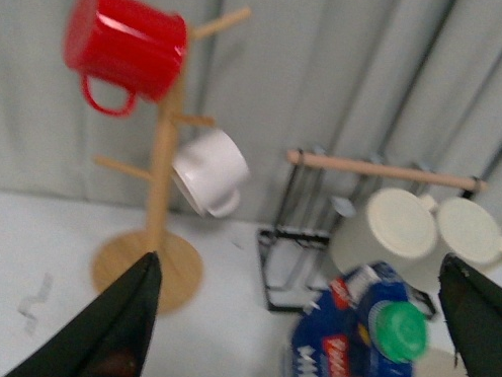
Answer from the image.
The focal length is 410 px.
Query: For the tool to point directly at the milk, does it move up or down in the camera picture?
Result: down
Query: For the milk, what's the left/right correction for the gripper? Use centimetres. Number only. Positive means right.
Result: +5.6
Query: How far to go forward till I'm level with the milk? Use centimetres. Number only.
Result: 7.7
